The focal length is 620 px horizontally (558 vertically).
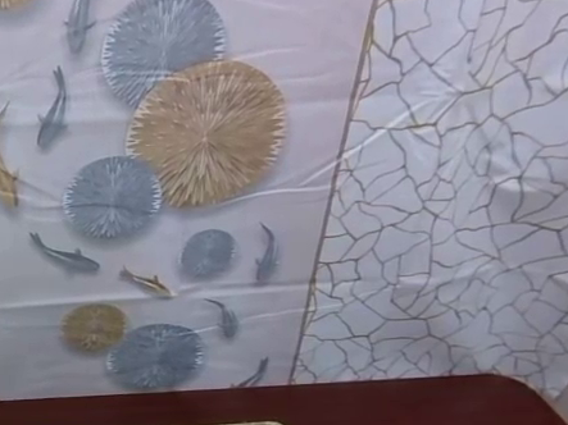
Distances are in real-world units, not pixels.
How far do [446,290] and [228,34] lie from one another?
42.4 centimetres

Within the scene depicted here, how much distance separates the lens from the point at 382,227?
742mm

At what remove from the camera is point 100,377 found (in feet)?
2.438

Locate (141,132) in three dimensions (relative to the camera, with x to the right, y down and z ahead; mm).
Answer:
(-130, -86, 596)

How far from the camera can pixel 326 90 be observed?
64.1 centimetres

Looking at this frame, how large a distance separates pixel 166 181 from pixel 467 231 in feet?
1.147

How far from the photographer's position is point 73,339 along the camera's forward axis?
0.705m

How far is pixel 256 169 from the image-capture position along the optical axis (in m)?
0.656

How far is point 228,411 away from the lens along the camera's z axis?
764mm

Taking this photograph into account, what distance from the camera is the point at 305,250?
0.728 meters

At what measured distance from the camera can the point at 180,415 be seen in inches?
29.26

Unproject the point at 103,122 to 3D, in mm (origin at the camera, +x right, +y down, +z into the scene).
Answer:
(-163, -96, 579)

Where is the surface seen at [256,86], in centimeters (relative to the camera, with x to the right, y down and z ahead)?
(-2.8, -12.6, 61.3)

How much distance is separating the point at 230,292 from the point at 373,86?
10.62 inches

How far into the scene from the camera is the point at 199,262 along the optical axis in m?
0.692
